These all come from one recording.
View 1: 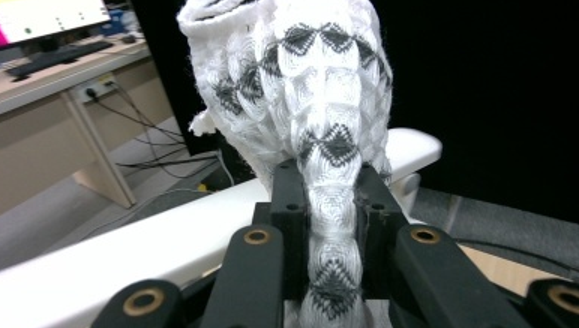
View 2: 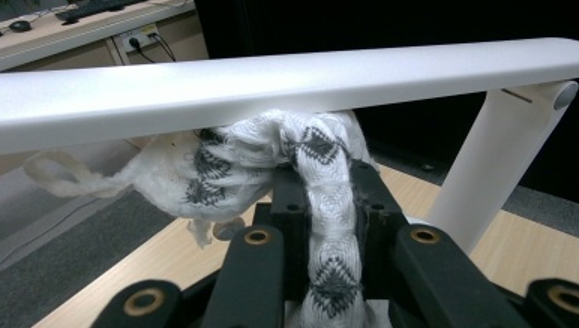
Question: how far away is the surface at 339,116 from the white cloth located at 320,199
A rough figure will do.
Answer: about 29 mm

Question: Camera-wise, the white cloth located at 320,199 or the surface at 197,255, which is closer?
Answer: the white cloth located at 320,199

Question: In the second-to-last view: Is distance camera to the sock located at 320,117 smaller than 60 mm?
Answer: nope

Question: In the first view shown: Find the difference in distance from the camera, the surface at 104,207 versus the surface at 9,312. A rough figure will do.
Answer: about 1676 mm

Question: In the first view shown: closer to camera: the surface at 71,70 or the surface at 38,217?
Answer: the surface at 71,70

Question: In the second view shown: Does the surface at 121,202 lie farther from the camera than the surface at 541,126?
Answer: yep

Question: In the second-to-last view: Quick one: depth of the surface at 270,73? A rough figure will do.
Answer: about 95 mm

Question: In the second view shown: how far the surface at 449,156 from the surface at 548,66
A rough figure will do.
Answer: about 1152 mm

